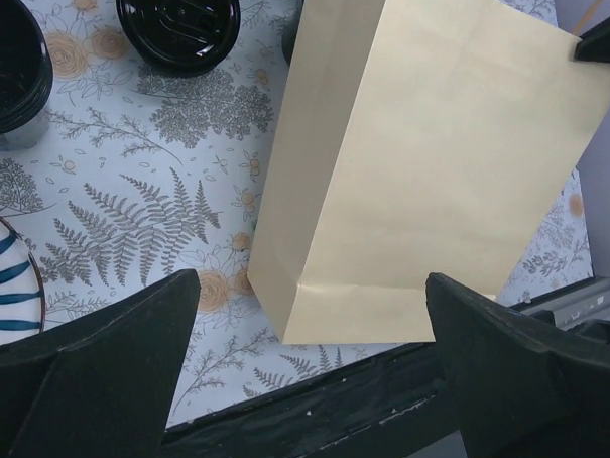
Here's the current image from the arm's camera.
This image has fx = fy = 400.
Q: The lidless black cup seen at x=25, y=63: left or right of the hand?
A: Left for the lidless black cup seen at x=25, y=63.
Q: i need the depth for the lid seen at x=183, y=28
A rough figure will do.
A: 313 mm.
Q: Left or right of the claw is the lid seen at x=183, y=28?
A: Confirmed: left.
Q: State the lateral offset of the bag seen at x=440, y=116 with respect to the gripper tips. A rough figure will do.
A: Probably 86 mm right.
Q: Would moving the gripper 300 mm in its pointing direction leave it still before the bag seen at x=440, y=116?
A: nope
